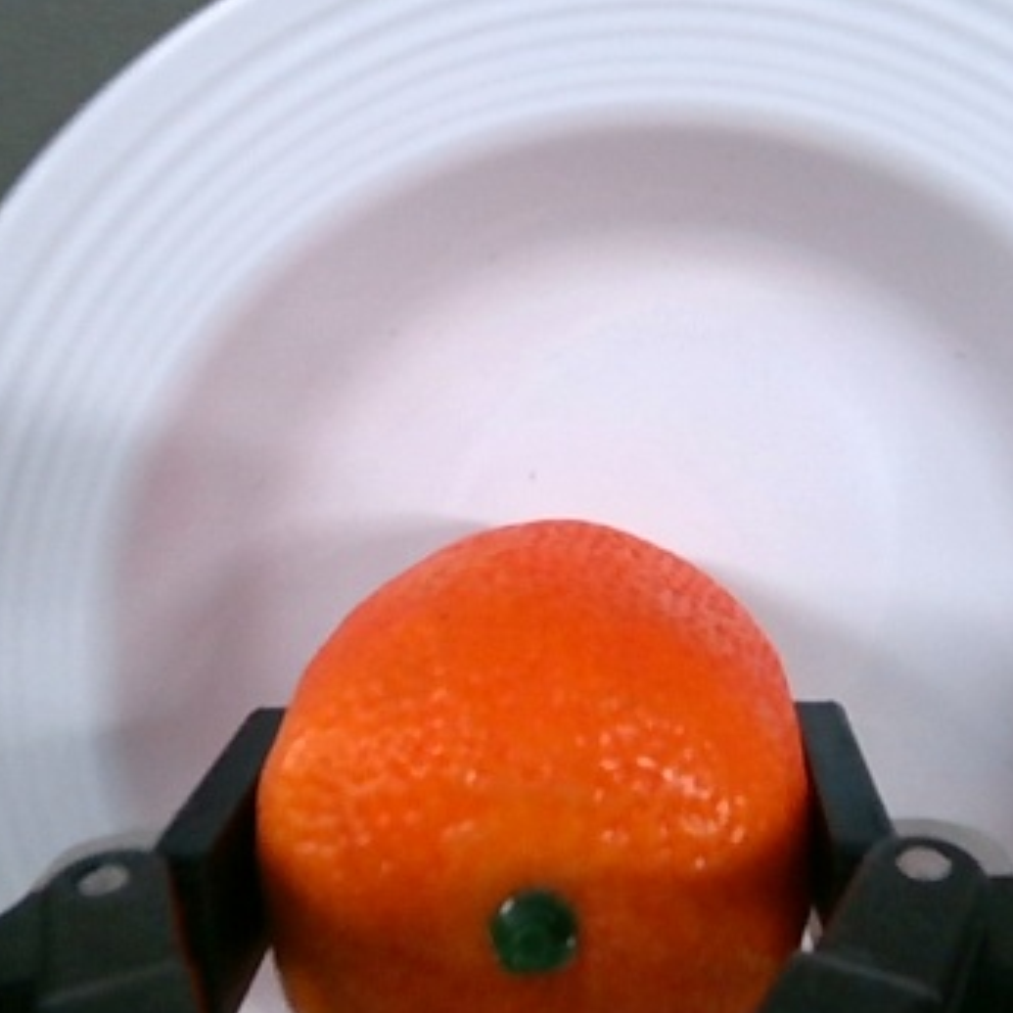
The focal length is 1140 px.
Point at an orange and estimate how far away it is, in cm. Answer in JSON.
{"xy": [532, 814], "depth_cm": 11.6}
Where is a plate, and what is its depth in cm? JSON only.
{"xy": [761, 221], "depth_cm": 16.5}
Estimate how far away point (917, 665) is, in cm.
18.0
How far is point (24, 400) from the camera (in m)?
0.154
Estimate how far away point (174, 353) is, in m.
0.157
